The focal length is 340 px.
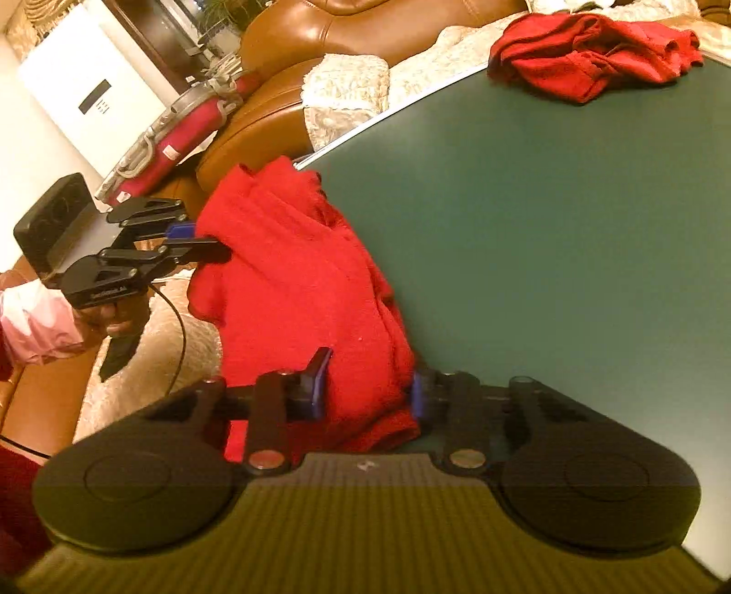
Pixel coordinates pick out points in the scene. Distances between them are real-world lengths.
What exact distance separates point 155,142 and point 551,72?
912 mm

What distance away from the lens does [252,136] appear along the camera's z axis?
0.777 metres

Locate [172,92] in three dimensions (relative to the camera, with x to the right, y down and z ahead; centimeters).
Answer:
(-126.9, -131.1, 170.0)

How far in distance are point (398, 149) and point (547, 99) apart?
174 millimetres

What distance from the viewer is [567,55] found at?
0.237 metres

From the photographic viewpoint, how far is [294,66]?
1147mm

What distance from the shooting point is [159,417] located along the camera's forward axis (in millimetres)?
70

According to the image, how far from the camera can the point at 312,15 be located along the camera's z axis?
1.148 m

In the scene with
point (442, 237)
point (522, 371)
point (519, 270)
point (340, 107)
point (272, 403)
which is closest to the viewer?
point (272, 403)

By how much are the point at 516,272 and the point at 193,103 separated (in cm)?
89.2

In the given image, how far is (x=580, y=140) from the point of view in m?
0.221

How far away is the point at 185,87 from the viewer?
1872 millimetres

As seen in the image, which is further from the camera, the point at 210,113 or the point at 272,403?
the point at 210,113

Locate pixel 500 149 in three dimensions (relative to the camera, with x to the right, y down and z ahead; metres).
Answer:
(0.117, -0.125, 0.266)

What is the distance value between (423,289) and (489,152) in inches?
5.90

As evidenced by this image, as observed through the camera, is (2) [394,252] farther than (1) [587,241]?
Yes

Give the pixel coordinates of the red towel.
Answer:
(292,273)

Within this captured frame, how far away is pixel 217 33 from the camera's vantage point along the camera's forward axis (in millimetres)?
1888
